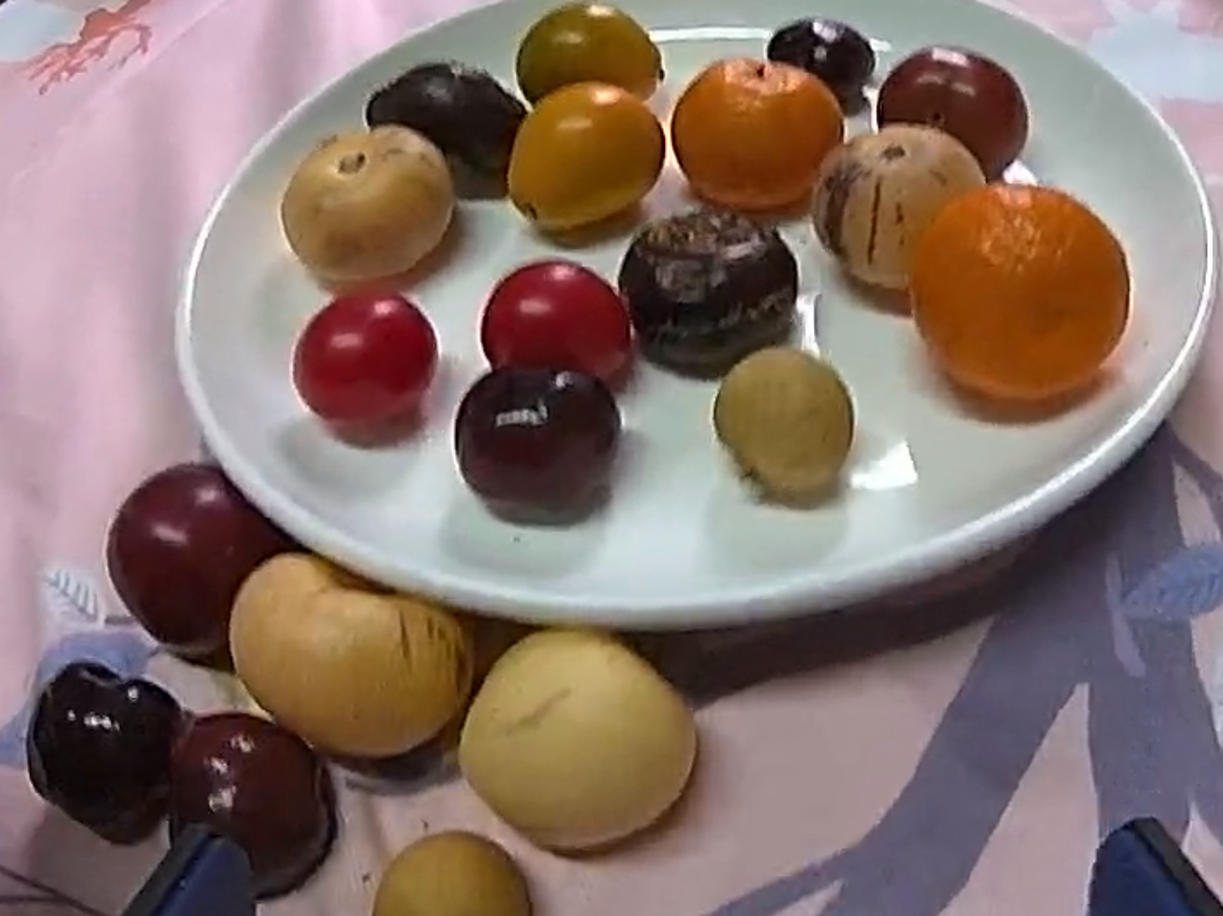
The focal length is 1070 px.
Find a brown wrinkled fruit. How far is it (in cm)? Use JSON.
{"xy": [707, 288], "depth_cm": 22.8}
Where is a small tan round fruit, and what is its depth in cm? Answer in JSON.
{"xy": [782, 423], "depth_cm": 20.5}
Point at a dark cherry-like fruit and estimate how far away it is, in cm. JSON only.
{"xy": [539, 444], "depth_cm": 20.8}
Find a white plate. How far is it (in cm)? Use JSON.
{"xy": [1145, 380], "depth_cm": 20.1}
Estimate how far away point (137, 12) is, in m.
0.464
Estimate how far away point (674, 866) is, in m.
0.181
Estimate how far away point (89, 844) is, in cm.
19.0
